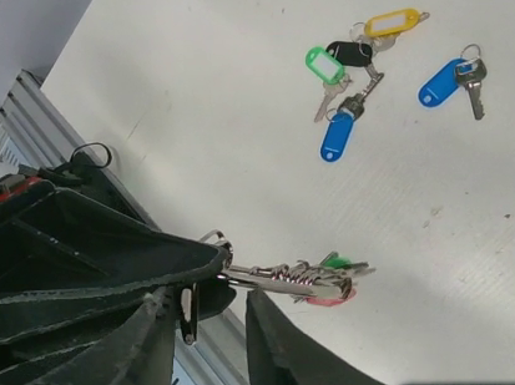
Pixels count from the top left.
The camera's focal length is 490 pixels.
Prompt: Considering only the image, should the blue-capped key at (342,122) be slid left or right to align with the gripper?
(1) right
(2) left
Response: 2

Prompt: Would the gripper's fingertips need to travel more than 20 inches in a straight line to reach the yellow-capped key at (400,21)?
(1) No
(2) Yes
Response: 1

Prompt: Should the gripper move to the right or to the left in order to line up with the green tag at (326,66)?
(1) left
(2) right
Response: 2

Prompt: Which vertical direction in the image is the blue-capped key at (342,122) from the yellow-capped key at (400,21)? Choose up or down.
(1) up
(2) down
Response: 2

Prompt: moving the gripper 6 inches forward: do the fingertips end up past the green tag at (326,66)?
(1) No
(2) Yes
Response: 1

